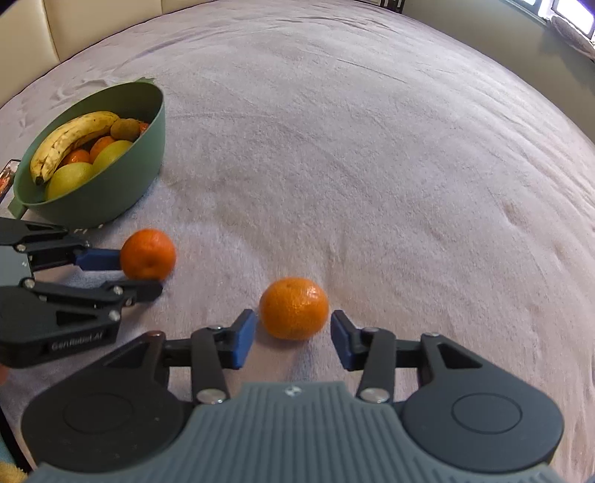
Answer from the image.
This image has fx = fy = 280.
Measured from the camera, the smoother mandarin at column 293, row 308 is 16 centimetres away.
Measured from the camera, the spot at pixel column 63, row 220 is 19 centimetres away.
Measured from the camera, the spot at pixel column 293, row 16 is 67 centimetres away.
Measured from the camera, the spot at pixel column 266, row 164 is 29 centimetres away.
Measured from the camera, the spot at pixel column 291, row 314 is 16 centimetres away.
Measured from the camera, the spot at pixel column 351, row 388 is 18 centimetres away.
